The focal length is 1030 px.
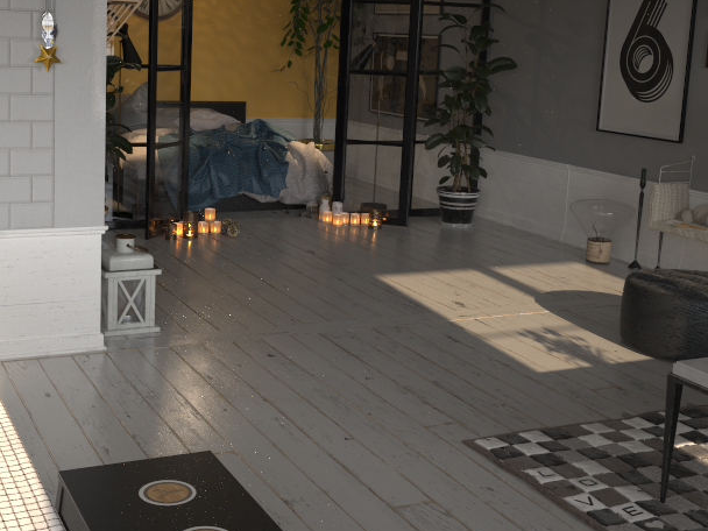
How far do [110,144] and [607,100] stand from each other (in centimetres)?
363

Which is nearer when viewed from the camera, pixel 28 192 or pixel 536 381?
pixel 28 192

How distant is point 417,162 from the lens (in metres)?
8.71

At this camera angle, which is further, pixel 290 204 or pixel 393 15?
pixel 290 204

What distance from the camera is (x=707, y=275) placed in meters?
5.54

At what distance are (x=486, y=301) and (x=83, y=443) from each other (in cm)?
300

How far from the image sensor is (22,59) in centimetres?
433

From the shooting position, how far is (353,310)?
227 inches

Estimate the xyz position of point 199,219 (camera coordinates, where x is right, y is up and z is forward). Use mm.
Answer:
(-1213, 361, 8034)

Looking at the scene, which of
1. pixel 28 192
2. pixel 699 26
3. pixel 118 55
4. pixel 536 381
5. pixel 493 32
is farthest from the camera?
pixel 493 32

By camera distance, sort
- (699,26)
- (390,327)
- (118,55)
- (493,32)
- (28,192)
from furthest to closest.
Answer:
(493,32) > (118,55) > (699,26) > (390,327) > (28,192)

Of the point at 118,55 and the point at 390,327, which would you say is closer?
the point at 390,327

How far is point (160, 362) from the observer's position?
4690mm

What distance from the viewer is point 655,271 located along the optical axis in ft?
18.3

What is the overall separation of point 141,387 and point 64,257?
0.75 metres

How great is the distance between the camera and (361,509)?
11.2 ft

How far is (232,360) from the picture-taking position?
188 inches

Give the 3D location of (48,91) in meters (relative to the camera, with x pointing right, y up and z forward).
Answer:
(-1.34, 0.76, 4.42)

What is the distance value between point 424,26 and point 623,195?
86.9 inches

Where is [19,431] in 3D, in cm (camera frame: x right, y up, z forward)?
(-125, -62, 382)

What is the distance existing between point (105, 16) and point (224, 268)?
7.90ft

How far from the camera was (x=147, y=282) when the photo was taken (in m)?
5.08

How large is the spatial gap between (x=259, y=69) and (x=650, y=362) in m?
6.54
